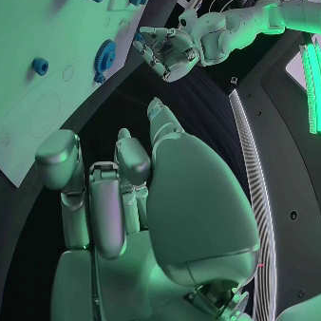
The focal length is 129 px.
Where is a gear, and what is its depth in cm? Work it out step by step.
Position in the image: (104, 55)
Edges: (97, 72), (112, 42)
Size in pixels = √((112 - 97)² + (72 - 42)²) = 34 px
Actual size ≈ 5.9 cm
Distance = focal length · actual size / size in pixels = 129 · 5.9 / 34 = 22.4 cm
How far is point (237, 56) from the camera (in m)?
2.309
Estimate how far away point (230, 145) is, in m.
1.516
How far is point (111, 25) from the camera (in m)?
0.188
